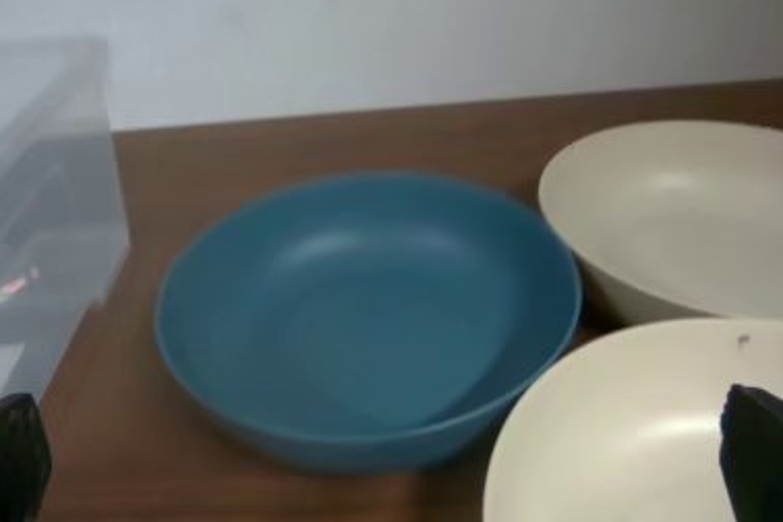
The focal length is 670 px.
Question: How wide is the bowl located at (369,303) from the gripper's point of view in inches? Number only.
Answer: 7.4

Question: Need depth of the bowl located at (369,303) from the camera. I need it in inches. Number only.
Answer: 14.6

